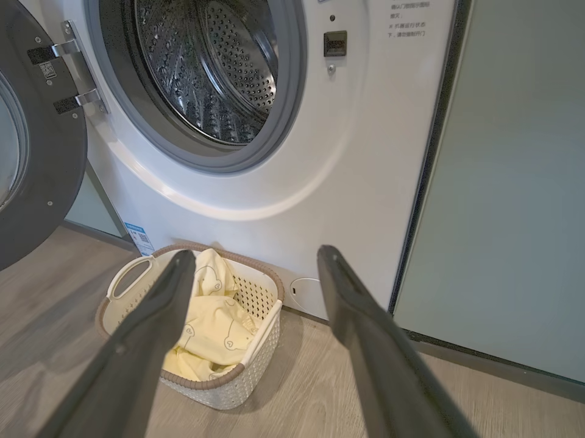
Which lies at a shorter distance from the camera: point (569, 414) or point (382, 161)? point (382, 161)
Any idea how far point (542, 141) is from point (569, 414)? ~0.467 metres
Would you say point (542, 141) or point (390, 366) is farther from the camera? point (542, 141)
